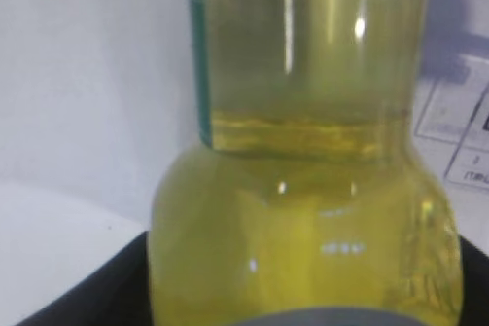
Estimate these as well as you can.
<question>The bottle @ 285,288 sideways from the fingers: how far?</question>
<answer>left: 3 millimeters</answer>
